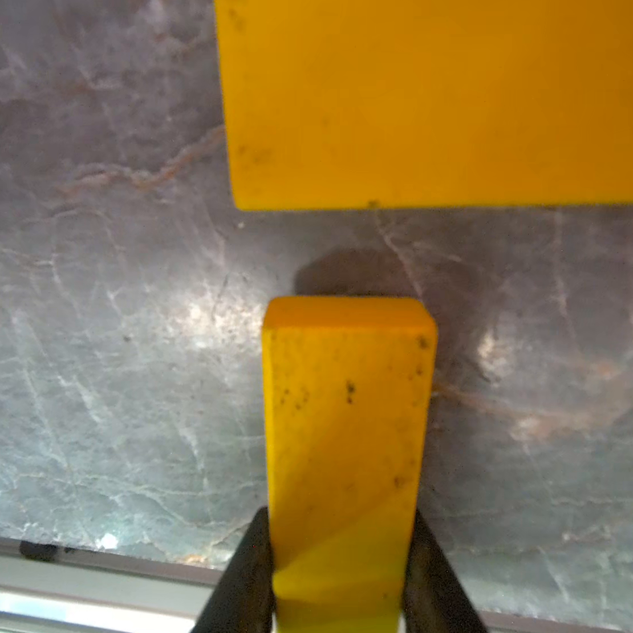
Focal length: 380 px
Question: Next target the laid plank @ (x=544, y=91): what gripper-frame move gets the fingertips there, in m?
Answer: 0.029 meters to the right; 0.090 meters up; 0.002 meters back

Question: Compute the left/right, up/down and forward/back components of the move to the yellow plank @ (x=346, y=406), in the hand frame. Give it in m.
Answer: 0.002 meters to the right; 0.042 meters up; 0.007 meters back

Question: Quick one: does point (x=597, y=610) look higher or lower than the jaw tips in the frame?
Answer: lower

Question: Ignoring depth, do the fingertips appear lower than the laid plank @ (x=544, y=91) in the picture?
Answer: yes

